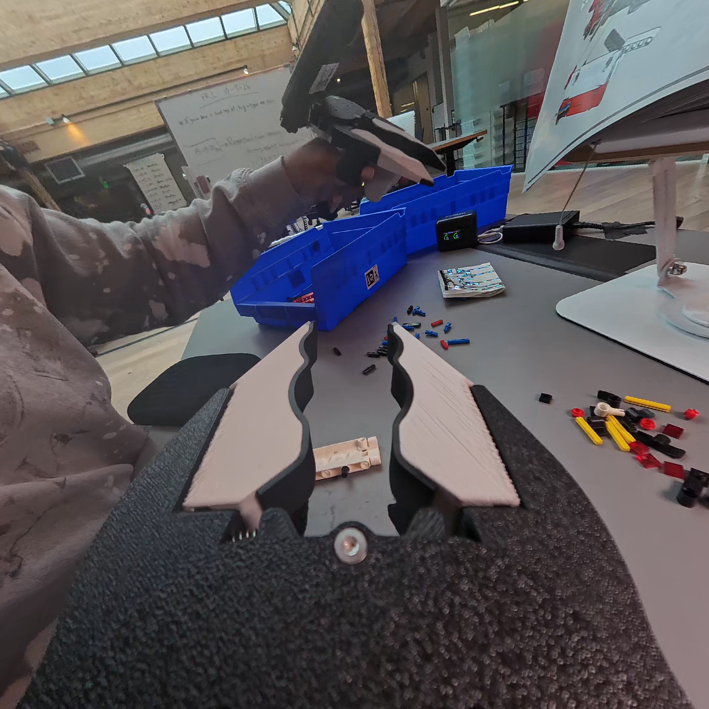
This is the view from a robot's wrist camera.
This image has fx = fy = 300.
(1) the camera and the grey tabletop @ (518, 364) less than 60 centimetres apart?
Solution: Yes
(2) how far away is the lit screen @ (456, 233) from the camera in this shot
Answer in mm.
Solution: Roughly 575 millimetres
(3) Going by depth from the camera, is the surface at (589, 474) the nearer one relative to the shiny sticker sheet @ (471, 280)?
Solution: Yes
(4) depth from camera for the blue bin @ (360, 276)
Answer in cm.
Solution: Roughly 49.3 centimetres
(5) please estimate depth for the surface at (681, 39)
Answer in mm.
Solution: Roughly 167 millimetres
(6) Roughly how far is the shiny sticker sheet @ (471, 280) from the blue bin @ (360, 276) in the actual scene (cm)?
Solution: Roughly 17.2 centimetres
